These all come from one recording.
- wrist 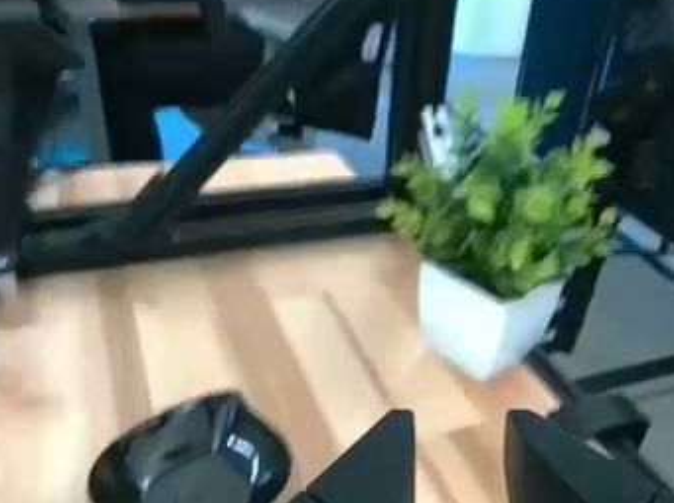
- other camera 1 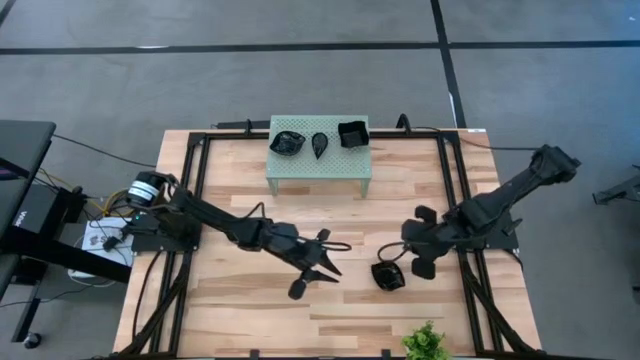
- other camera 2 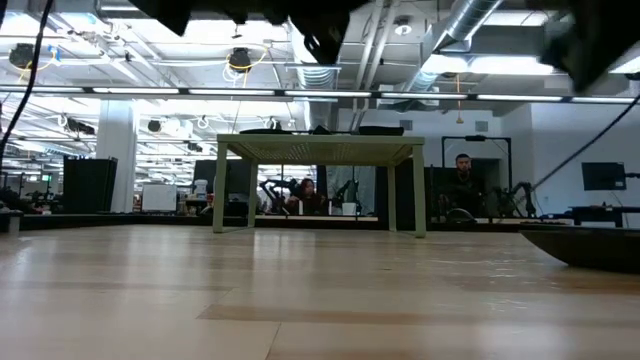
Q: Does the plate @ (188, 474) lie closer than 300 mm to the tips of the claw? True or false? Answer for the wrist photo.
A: True.
